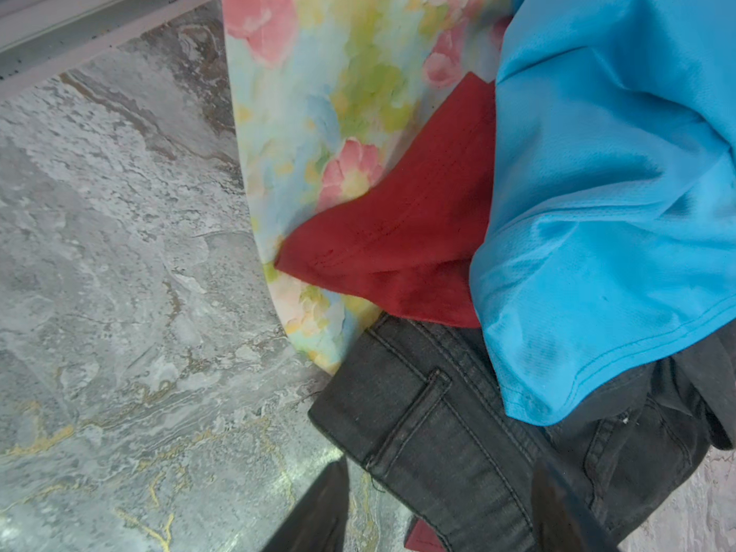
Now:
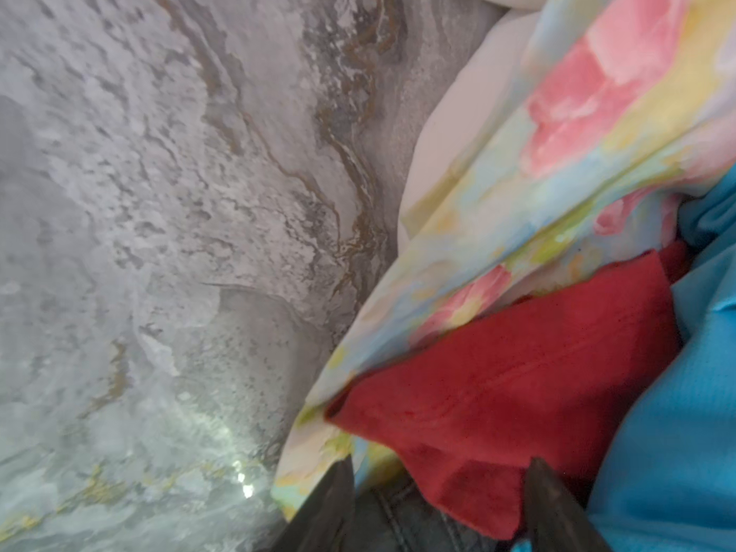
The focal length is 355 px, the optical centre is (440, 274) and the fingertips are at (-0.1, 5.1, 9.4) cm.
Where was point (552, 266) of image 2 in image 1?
[415, 129]
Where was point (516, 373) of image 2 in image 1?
[411, 209]
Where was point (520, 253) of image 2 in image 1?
[362, 126]
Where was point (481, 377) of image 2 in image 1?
[380, 217]
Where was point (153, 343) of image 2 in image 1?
[183, 277]
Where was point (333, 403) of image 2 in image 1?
[276, 259]
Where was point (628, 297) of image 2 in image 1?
[465, 114]
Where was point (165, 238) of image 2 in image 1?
[160, 219]
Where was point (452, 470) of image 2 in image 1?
[400, 289]
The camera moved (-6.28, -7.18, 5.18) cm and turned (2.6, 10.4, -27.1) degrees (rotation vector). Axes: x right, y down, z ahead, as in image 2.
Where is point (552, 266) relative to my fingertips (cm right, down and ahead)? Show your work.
Same point in image 1: (415, 129)
Lens distortion: small
With the camera's turn undone = (415, 129) rotated by (-2.6, -10.4, 27.1) degrees = (418, 135)
Disparity in x = 418 − 552 = -134 px
Pixels from centre = 418 − 440 = -22 px
Depth = (focal length × move right − pixels from centre × move ahead) / disparity = (355 × (-6.28) − (-22) × 5.18) / (-134) = (-2229.4 − (-113.96)) / (-134) = -2115.44 / (-134) = 15.8 cm
Right of the camera = (x − centre x) × depth / focal length = (552 − 440) × 15.8 / 355 = 5.0 cm
Down from the camera = (y − centre y) × depth / focal length = (266 − 274) × 15.8 / 355 = -0.4 cm
From the fingertips = (right, down, depth) − fingertips = (5.0, -0.4, 15.8) − (-0.1, 5.1, 9.4) = (5.1, -5.5, 6.4) cm
If I closed now, would that point be between the fingertips? no
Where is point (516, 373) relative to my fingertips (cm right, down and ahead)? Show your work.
Same point in image 1: (411, 209)
Lens distortion: small
With the camera's turn undone = (411, 209) rotated by (-2.6, -10.4, 27.1) degrees = (377, 202)
Disparity in y = 202 − 373 = -171 px
Pixels from centre = 202 − 274 = -72 px
Depth = (focal length × move down − pixels from centre × move ahead) / disparity = (355 × (-7.18) − (-72) × 5.18) / (-171) = (-2548.9 − (-372.96)) / (-171) = -2175.94 / (-171) = 12.7 cm
Right of the camera ≈ 2.7 cm
Down from the camera ≈ 3.3 cm
From the fingertips = (right, down, depth) − fingertips = (2.7, 3.3, 12.7) − (-0.1, 5.1, 9.4) = (2.8, -1.8, 3.3) cm
If I closed now, would that point be between the fingertips? no
